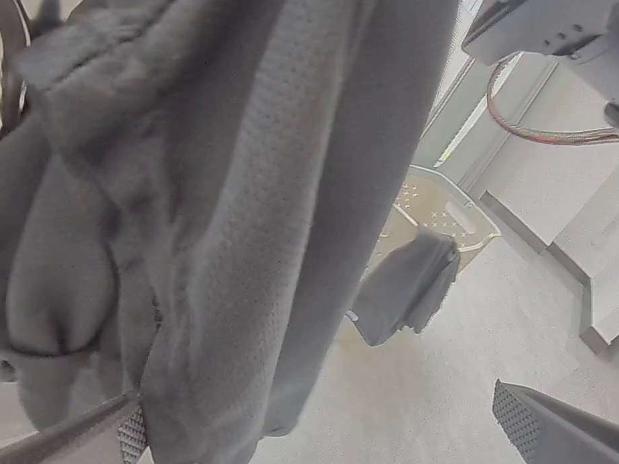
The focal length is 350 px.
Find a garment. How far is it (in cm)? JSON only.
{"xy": [410, 281], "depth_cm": 60.0}
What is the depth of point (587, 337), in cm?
144.5
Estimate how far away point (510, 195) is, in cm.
218.9
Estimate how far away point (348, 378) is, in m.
0.708
